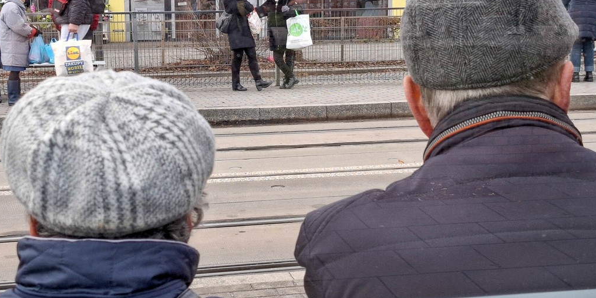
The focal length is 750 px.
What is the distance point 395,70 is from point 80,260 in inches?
53.9

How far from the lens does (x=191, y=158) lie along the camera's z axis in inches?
46.6

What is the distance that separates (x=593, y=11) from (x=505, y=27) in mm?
2142

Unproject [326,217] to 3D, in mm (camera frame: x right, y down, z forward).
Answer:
(53, 129, 1420)

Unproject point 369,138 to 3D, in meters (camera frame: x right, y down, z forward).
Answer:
(0.60, -0.09, 6.34)

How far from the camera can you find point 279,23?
10218 mm

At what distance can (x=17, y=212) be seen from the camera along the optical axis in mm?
2516

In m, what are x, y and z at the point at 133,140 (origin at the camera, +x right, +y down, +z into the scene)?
(-0.25, -0.01, 1.13)

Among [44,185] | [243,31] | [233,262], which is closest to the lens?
[44,185]

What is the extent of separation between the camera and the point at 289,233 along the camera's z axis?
133 inches

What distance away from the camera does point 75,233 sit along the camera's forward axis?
3.88 feet

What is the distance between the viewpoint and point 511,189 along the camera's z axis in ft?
4.43

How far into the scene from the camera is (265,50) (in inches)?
399

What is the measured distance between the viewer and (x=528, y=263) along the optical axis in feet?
4.10

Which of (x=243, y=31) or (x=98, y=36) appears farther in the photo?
(x=243, y=31)

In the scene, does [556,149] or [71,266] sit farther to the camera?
[556,149]

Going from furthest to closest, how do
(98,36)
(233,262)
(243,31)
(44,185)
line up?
(243,31) > (98,36) > (233,262) > (44,185)

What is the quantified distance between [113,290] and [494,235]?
25.1 inches

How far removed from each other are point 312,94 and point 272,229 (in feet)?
13.3

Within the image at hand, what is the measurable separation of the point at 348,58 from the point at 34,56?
8.58 ft

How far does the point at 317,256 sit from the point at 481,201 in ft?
1.04

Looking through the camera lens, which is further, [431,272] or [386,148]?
[386,148]

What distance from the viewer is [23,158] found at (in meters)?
1.15
